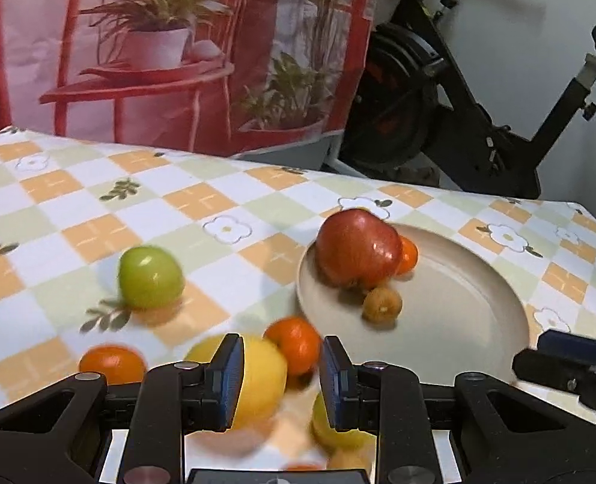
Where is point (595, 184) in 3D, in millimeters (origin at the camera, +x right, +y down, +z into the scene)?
(1004, -192, 1266)

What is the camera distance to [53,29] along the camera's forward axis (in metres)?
0.627

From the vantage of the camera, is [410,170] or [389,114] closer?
[389,114]

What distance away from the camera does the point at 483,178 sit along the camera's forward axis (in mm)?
1290

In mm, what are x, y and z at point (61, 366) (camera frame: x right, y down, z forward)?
(-151, 80, 253)

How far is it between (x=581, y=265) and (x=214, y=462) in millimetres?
477

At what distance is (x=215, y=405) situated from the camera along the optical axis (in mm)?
99

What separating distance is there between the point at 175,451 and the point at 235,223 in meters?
0.356

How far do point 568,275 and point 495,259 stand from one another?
0.335ft

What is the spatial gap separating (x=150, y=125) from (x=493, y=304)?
0.782 m

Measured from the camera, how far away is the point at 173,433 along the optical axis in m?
0.074

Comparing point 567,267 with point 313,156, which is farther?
point 313,156

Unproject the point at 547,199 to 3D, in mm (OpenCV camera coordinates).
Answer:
(882, -150, 1414)

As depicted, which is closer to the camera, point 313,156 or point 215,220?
point 215,220

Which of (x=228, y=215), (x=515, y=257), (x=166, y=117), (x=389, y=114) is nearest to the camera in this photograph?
(x=228, y=215)

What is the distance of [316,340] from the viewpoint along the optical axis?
0.281m

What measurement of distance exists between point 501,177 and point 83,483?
1.372m

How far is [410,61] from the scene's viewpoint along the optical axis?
1282 millimetres

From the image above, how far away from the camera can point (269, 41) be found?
40.04 inches

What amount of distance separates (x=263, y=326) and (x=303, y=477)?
0.262 metres

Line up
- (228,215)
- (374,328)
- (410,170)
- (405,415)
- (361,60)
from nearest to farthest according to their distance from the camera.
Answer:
(405,415) < (374,328) < (228,215) < (361,60) < (410,170)

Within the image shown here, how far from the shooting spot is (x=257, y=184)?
1.593 ft

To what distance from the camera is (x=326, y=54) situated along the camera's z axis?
1183 millimetres
